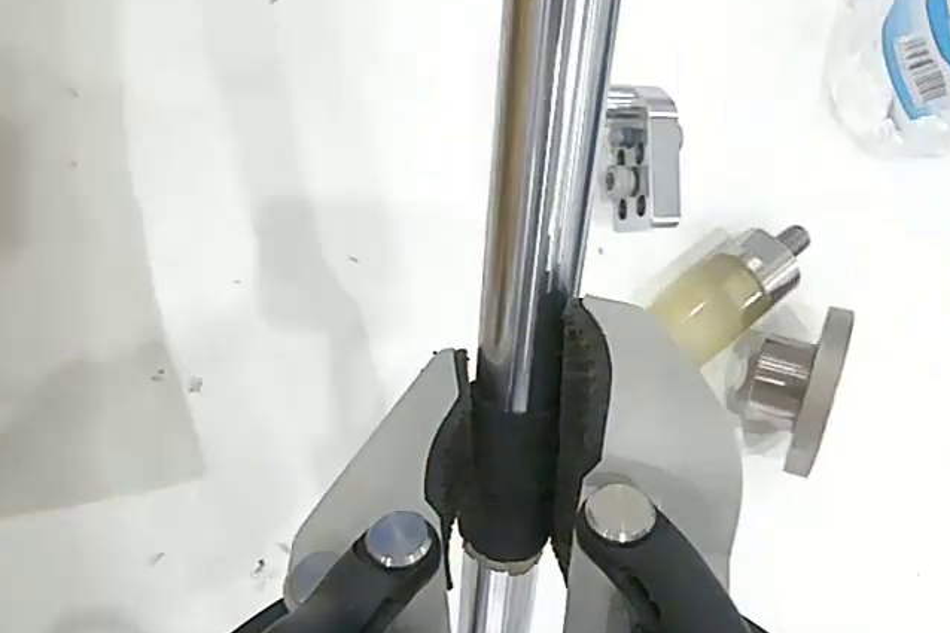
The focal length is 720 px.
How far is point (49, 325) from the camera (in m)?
0.187
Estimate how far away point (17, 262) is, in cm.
18.3
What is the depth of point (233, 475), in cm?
20.5
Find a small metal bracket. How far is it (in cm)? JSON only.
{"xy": [638, 160], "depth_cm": 21.9}
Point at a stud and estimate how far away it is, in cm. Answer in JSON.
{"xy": [783, 385], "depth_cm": 22.9}
